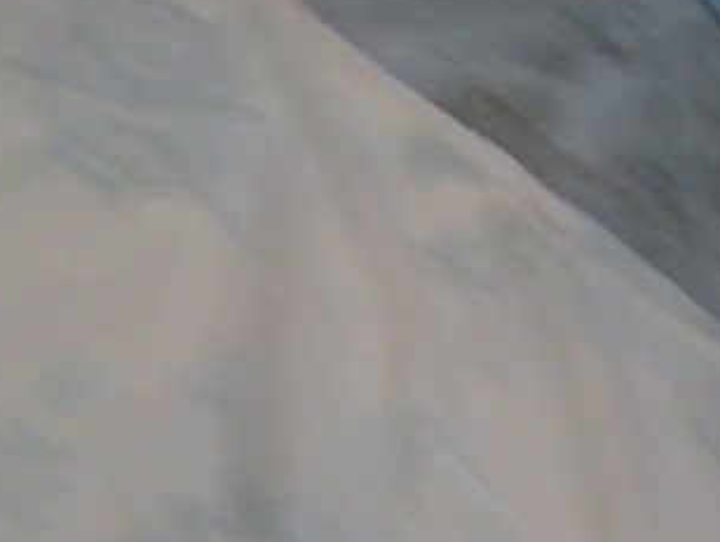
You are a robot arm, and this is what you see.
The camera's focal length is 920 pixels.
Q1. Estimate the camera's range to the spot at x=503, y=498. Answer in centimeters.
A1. 31.5 cm

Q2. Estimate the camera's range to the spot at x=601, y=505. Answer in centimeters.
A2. 32.4 cm

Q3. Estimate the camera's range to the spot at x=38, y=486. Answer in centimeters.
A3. 27.4 cm

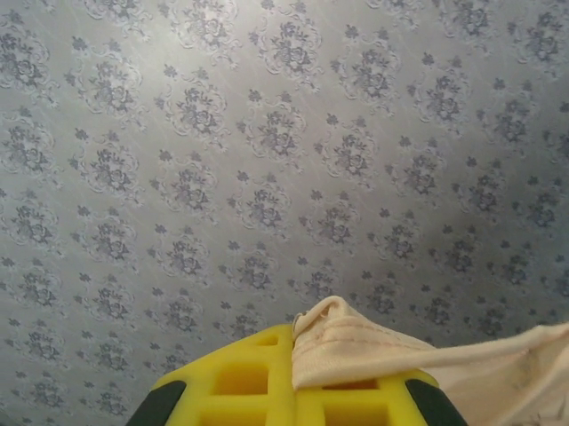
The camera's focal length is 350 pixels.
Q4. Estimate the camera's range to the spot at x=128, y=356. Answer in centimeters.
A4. 46.8 cm

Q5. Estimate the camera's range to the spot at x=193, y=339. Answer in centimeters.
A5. 46.6 cm

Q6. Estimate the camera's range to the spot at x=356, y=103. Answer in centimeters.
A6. 37.1 cm

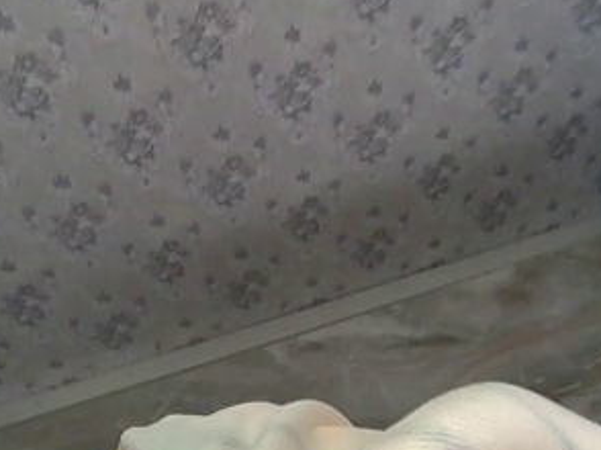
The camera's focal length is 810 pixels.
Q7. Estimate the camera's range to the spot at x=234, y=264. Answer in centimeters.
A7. 66.2 cm

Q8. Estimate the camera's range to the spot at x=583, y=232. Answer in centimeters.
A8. 75.9 cm

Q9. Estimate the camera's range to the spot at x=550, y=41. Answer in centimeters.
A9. 61.5 cm

